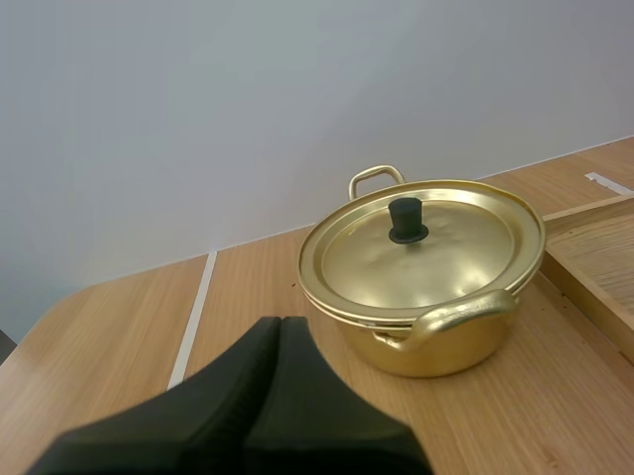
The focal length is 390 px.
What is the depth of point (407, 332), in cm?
20.8
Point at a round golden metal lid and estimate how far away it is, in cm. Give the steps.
Location: (482, 246)
Endpoints: (301, 284), (537, 214)
Size in pixels = √((537 − 301)² + (284 − 214)²) = 246 px
Actual size ≈ 16.3 cm
Distance from the camera = focal length × actual size / size in pixels = 390 × 16.3 / 246 = 25.8 cm
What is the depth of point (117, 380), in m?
0.332
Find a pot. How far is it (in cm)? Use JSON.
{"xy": [421, 266], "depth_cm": 23.8}
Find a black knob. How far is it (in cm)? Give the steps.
Location: (406, 210)
Endpoints: (407, 197), (409, 242)
Size in pixels = √((409 − 407)² + (242 − 197)²) = 45 px
Actual size ≈ 3.1 cm
Distance from the camera = focal length × actual size / size in pixels = 390 × 3.1 / 45 = 26.9 cm
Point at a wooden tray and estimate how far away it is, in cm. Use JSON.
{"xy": [588, 259], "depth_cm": 29.7}
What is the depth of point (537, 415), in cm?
21.6
